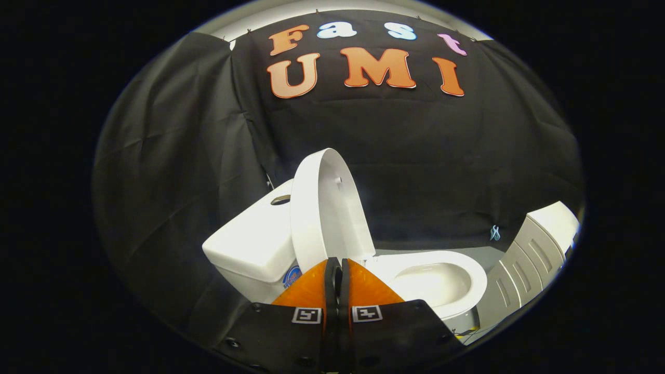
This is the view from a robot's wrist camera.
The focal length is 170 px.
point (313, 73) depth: 0.75 m.
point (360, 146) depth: 0.92 m.
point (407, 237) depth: 1.17 m.
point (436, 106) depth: 0.72 m.
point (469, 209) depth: 0.95 m.
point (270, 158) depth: 1.08 m.
